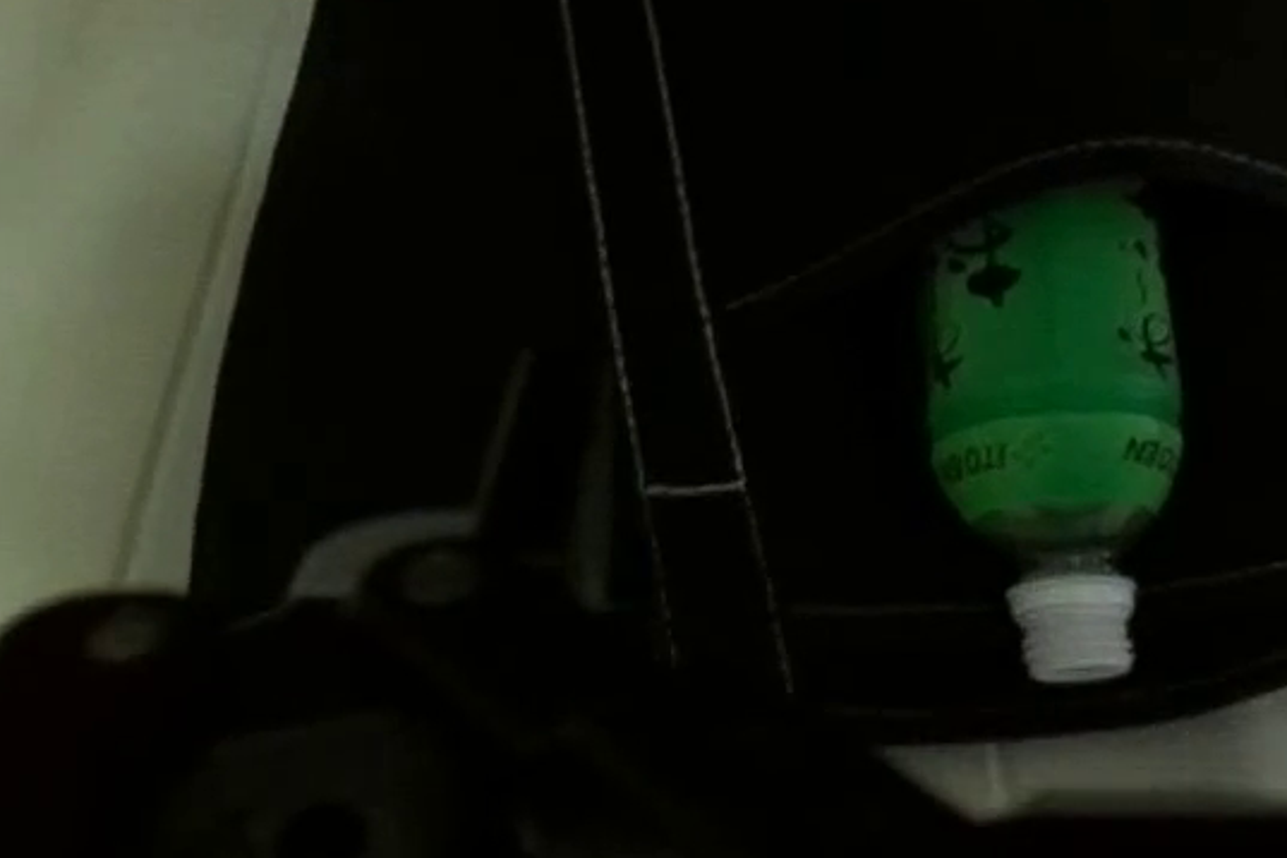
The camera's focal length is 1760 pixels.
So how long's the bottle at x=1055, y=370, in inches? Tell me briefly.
Approximately 4.8 inches.
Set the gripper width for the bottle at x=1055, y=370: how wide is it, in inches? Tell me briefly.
Close to 2.4 inches.
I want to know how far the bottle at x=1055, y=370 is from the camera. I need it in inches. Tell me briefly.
Maybe 16.8 inches.
